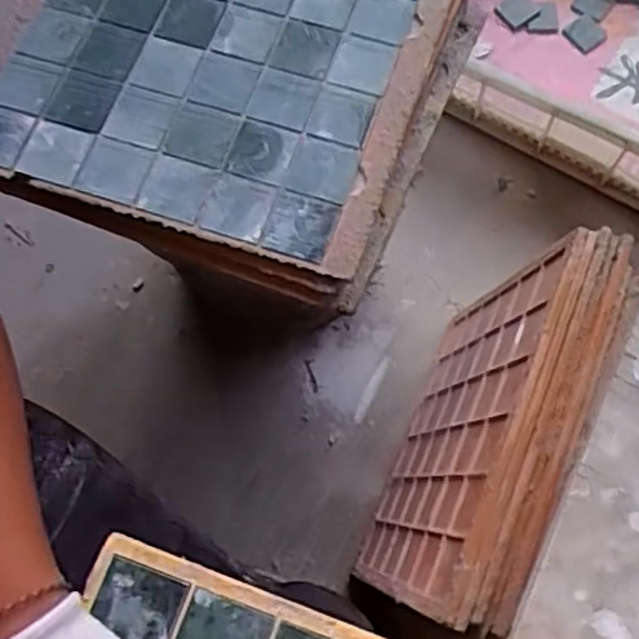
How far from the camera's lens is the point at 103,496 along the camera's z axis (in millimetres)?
472

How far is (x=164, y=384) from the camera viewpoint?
0.92 meters

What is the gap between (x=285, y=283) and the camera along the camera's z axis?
0.57 m

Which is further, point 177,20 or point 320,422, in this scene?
point 320,422

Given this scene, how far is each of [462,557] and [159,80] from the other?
42.9cm

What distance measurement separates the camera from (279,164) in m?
0.57

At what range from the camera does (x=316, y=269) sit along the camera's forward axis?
55.5cm

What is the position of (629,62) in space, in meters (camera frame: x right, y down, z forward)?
(0.393, -0.326, 0.922)

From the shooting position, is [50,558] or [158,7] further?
[158,7]

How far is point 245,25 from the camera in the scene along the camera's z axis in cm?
58.7

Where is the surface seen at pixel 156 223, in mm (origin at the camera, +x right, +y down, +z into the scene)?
(-122, -72, 562)

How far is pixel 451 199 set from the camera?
948 millimetres

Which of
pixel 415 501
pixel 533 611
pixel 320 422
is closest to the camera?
pixel 533 611

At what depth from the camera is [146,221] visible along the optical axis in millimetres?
562

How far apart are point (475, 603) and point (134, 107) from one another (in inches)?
17.61

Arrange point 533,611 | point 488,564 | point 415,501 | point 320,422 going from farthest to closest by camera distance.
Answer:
point 320,422
point 415,501
point 488,564
point 533,611

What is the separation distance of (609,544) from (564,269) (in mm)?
246

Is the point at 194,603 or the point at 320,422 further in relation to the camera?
the point at 320,422

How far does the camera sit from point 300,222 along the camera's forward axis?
558 mm

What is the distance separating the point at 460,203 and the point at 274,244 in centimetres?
45.9

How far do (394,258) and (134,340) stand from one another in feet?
1.13

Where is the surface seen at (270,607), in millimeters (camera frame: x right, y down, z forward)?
(-27, 160, 421)

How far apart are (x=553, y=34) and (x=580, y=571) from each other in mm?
712
